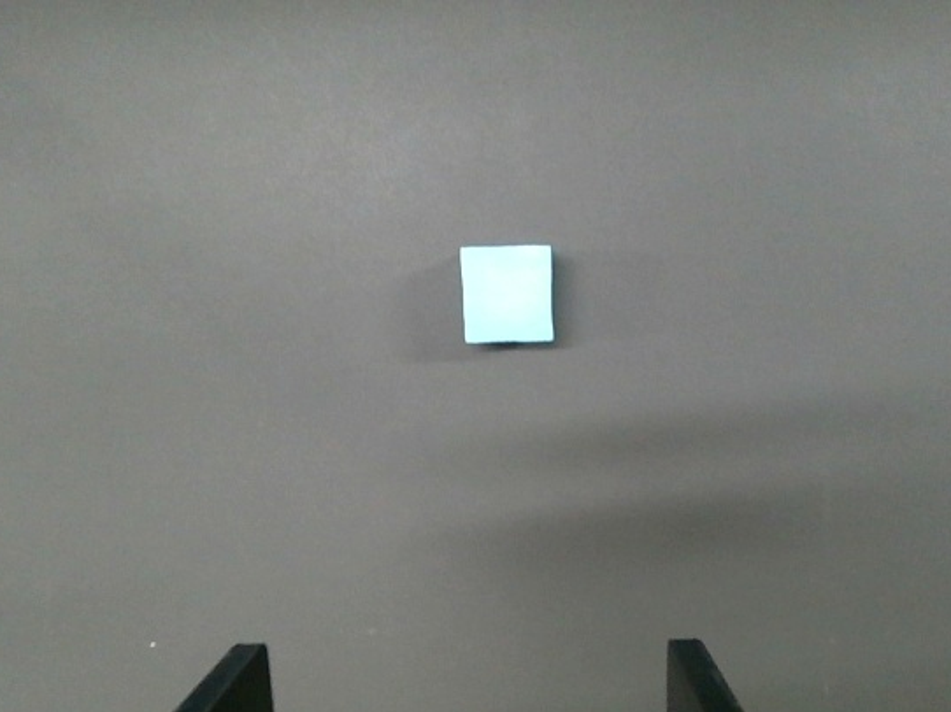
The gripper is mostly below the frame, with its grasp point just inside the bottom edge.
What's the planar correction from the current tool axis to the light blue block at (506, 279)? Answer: It's 0.2 in right and 5.3 in up in the gripper's frame.
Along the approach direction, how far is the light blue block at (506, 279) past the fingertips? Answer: 11.4 in ahead.
